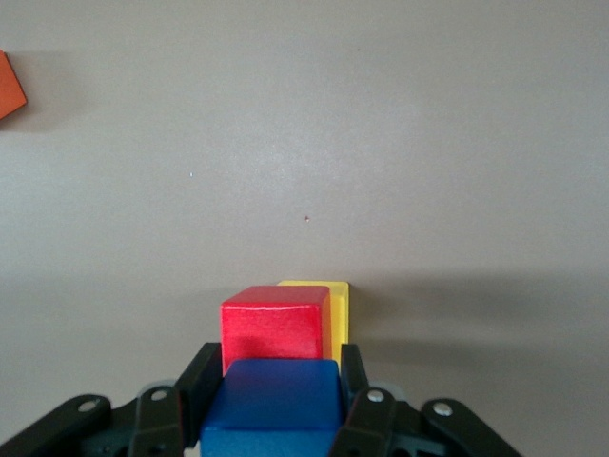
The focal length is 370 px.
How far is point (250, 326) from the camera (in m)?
0.159
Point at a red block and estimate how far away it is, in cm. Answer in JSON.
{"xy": [269, 321], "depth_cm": 15.8}
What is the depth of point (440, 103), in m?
0.251
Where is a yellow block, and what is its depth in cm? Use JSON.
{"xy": [339, 289], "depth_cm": 24.1}
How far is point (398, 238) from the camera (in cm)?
25.8
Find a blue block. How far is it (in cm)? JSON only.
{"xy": [276, 407], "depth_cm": 12.5}
